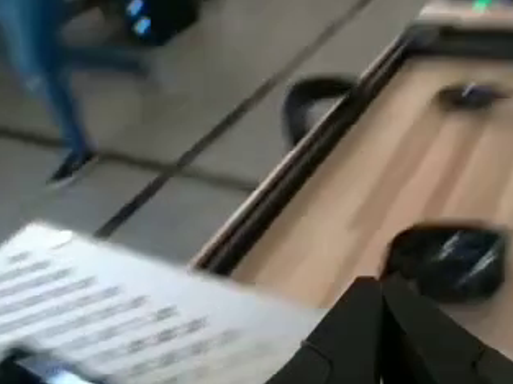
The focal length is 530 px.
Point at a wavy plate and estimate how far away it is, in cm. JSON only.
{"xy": [448, 258], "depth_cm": 38.4}
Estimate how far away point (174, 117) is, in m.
2.604
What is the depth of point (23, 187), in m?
2.244
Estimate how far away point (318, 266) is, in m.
0.437
